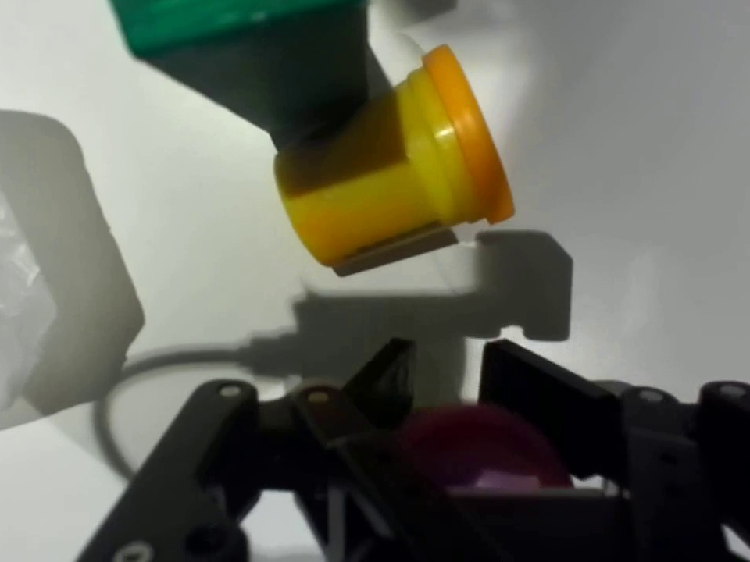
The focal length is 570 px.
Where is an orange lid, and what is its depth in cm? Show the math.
Location: (441, 65)
Endpoints: (436, 48), (505, 219)
Size in pixels = √((505 - 436)² + (219 - 48)²) = 184 px
Real size ≈ 4.8 cm
Depth = focal length × real size / size in pixels = 570 × 4.8 / 184 = 14.9 cm
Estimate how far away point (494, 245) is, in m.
0.191
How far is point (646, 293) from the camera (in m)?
0.192
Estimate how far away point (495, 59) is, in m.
0.181
